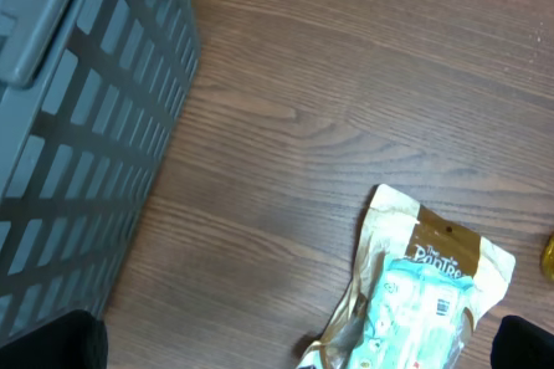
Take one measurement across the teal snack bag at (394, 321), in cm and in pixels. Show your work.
Actual span ≈ 11.3 cm
Edge pixels: (341, 298), (461, 350)
Span in pixels = √((461 - 341)² + (350 - 298)²) = 131 px
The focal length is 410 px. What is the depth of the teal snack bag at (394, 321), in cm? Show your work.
Depth = focal length × actual span / span in pixels = 410 × 11.3 / 131 = 35.4 cm
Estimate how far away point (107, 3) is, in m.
0.18
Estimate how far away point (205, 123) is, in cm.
39.8
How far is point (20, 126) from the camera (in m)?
0.14
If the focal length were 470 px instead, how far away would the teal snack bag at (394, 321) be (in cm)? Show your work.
Depth = focal length × actual span / span in pixels = 470 × 11.3 / 131 = 40.5 cm
